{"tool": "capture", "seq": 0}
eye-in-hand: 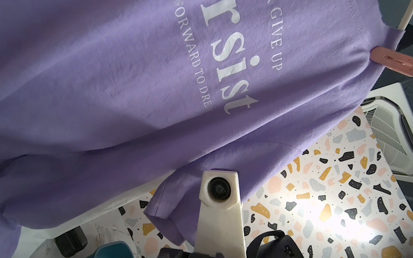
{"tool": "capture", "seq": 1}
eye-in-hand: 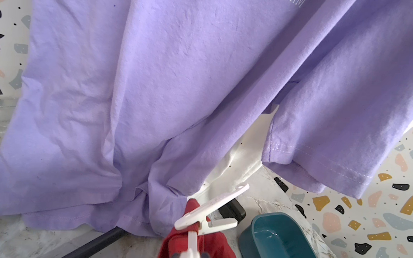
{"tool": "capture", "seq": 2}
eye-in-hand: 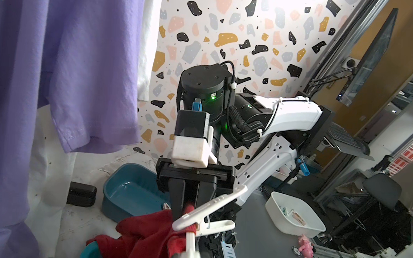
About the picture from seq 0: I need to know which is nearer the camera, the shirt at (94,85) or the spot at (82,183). the shirt at (94,85)
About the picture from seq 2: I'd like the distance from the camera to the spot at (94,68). 21.3 centimeters
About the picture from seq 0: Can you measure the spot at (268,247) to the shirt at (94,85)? 26.1 centimeters
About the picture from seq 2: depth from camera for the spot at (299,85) 82.3 centimeters
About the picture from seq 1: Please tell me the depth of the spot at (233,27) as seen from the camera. 21.2 centimeters
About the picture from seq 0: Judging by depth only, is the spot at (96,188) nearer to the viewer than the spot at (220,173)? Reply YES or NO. NO
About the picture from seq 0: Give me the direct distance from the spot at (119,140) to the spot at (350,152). 81.5 centimeters
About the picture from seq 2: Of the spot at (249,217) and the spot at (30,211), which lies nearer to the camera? the spot at (30,211)
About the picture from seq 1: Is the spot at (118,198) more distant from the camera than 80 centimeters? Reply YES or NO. NO
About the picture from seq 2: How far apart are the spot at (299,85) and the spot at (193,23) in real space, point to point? 45.1 centimeters
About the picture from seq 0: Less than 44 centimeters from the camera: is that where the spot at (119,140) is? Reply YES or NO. YES
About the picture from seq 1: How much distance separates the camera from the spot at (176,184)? 31.9 centimeters
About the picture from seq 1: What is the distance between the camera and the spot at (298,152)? 21.3 centimeters
